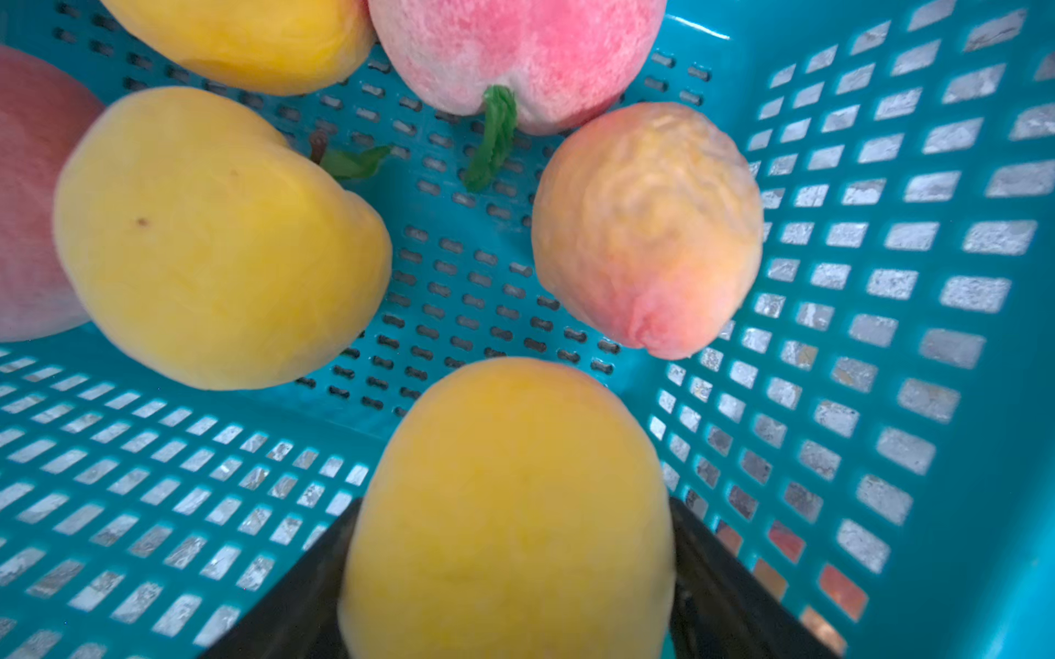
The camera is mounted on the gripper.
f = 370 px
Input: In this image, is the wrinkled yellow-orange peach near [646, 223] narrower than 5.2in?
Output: Yes
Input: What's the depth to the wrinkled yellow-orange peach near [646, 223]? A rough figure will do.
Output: 4in from the camera.
